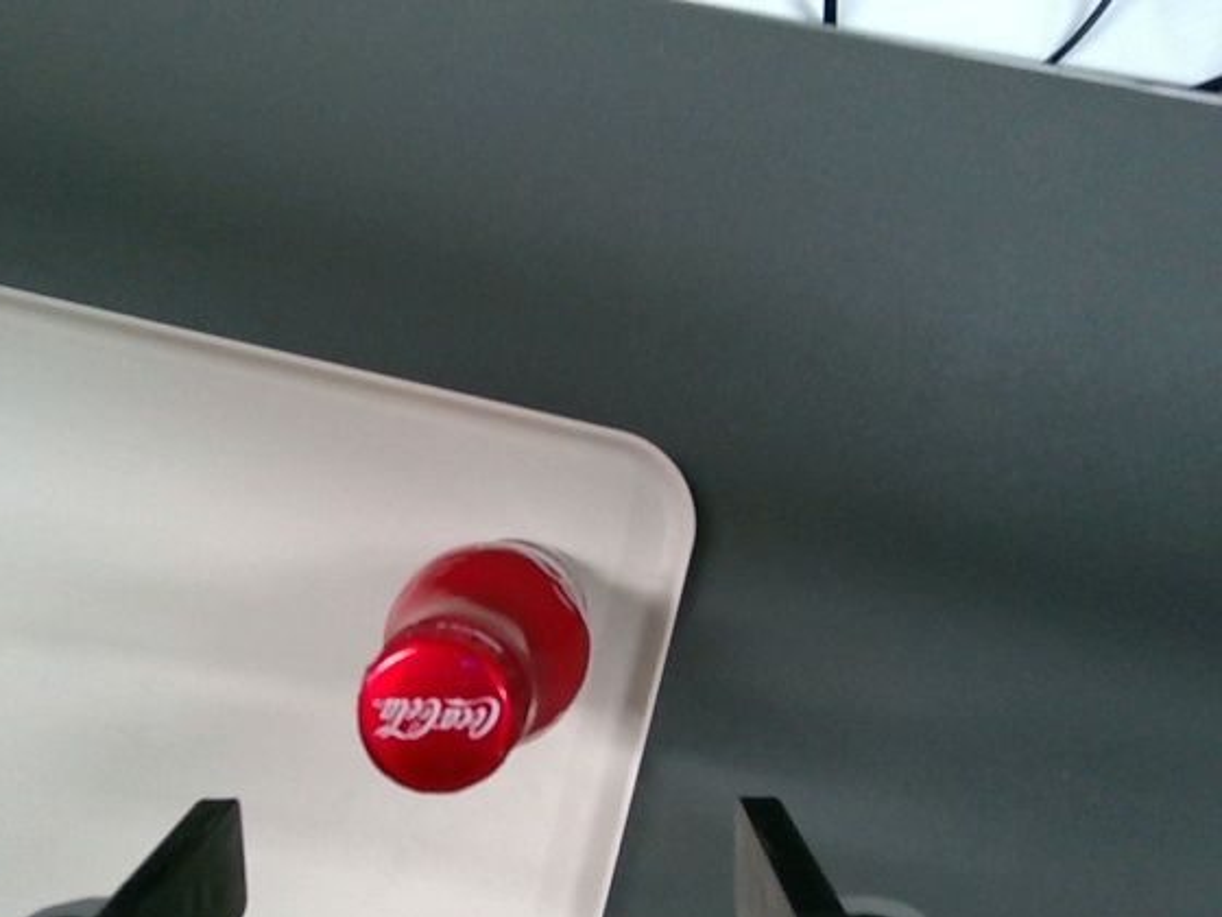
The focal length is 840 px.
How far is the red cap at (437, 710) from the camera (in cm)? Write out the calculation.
Actual size ≈ 2.8 cm
Edge pixels: (392, 775), (490, 638)
Apparent size = sqrt((490 - 392)^2 + (775 - 638)^2) = 168 px
Depth = focal length * actual size / apparent size = 840 * 2.8 / 168 = 14.0 cm
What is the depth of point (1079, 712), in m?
0.316
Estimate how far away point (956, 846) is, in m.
0.317
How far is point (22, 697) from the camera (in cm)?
32.3
